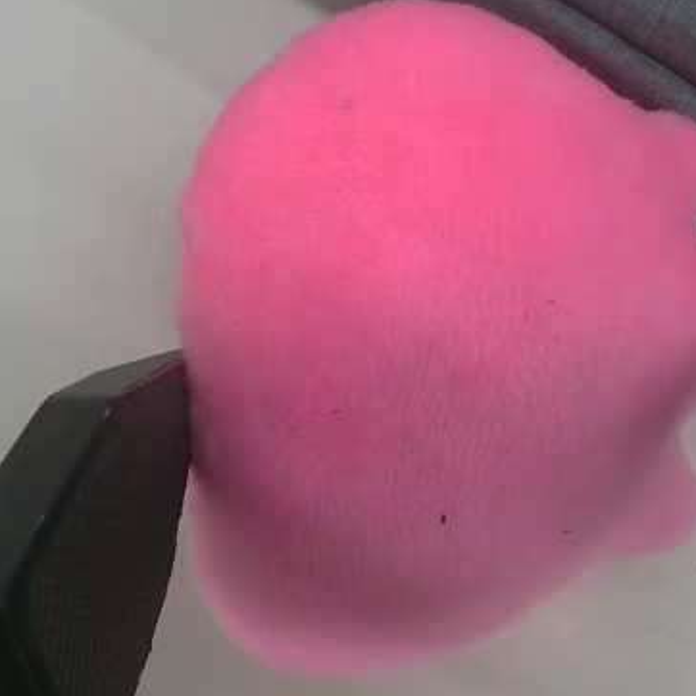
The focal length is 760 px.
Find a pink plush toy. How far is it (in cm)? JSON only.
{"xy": [460, 308], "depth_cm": 8.3}
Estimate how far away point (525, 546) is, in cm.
9.0
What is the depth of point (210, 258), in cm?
8.6
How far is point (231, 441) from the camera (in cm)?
8.7
